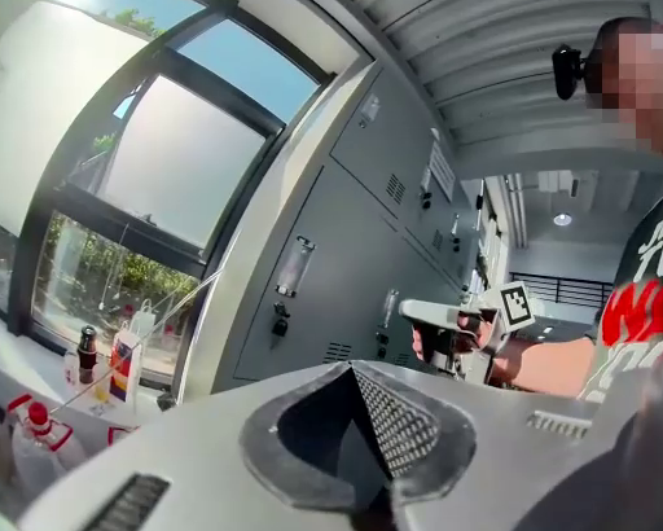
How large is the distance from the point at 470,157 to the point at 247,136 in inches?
73.07

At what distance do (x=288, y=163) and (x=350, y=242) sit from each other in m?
0.30

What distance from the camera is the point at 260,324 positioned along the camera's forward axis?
31.7cm

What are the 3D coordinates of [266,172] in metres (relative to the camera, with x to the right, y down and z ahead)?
(-0.343, -0.481, 0.947)

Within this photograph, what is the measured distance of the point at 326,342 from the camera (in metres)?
0.40

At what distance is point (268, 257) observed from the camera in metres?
0.32

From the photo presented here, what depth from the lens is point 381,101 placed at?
0.45 metres

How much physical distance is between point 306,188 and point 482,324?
360mm

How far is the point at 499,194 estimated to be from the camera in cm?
398.1

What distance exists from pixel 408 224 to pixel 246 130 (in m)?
1.04

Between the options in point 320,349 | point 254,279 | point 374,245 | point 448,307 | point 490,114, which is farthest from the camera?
point 490,114

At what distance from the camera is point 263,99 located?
942mm

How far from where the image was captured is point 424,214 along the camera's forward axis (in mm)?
591

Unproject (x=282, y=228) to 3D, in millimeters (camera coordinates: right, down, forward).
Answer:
(-84, -64, 331)

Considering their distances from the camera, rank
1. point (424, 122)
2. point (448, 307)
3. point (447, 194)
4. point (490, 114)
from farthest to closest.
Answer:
point (490, 114) > point (447, 194) > point (424, 122) > point (448, 307)

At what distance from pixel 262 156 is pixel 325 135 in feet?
2.52

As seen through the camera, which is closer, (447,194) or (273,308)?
(273,308)

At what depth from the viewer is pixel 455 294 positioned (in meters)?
0.81

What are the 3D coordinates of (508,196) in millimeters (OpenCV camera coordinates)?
(4703, -1917, 3930)

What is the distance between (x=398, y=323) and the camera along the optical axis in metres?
0.54

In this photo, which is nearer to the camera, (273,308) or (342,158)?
(273,308)

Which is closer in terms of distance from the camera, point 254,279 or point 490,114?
point 254,279

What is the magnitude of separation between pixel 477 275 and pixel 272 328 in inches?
180.31
